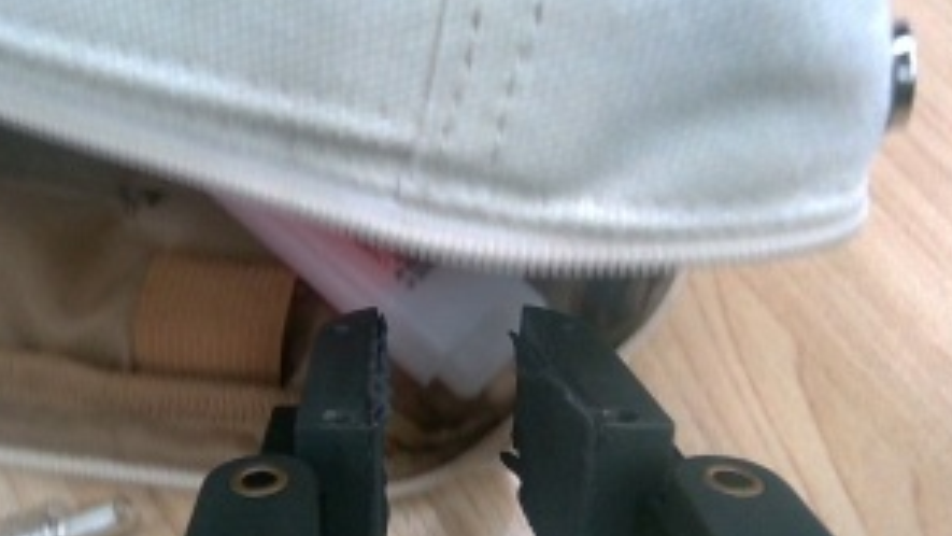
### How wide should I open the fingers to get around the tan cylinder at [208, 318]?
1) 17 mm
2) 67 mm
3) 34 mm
1)

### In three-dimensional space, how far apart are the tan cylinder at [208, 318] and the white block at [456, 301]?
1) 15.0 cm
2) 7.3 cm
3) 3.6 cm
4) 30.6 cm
3)

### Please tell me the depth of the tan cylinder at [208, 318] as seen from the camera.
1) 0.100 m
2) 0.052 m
1)

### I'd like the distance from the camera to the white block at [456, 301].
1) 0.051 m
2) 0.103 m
2)

